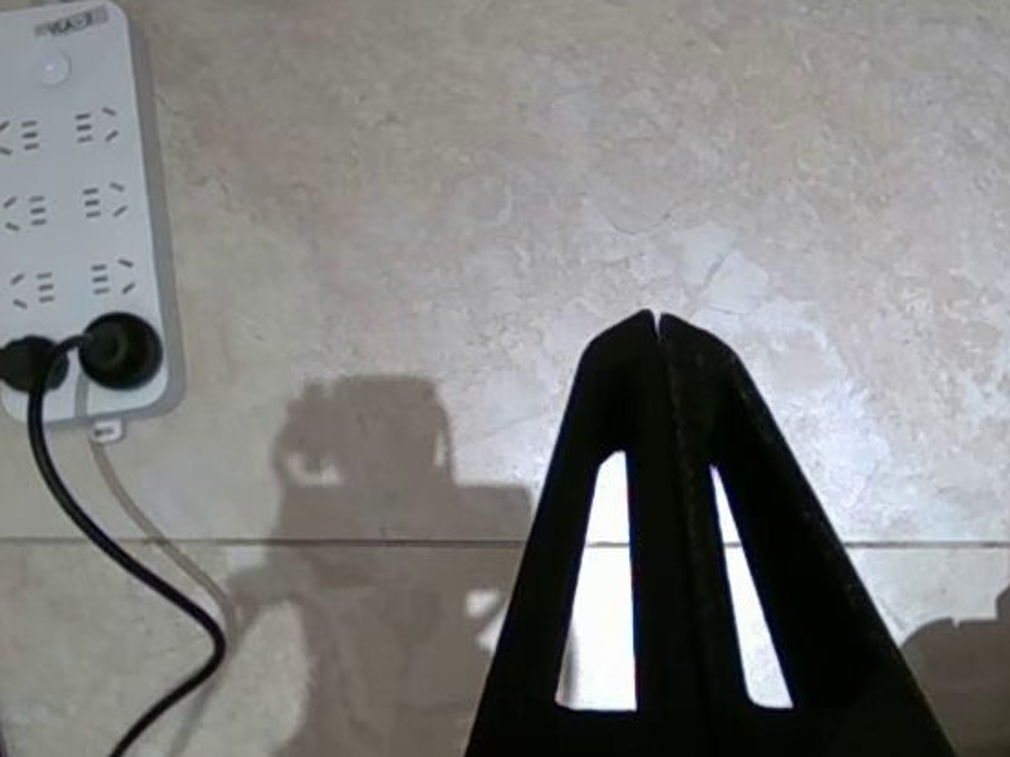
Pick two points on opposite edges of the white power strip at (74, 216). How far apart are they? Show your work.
Actual size ≈ 22.6 cm
Edge pixels: (52, 6), (96, 420)
Apparent size = √((96 - 52)² + (420 - 6)²) = 416 px
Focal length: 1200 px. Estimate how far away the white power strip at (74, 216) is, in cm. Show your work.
Distance from the camera = focal length × actual size / apparent size = 1200 × 22.6 / 416 = 65.2 cm
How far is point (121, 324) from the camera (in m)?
0.611
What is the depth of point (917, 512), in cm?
65.8
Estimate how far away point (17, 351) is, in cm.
60.0
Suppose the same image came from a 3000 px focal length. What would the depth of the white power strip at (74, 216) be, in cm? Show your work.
Distance from the camera = focal length × actual size / apparent size = 3000 × 22.6 / 416 = 163.0 cm
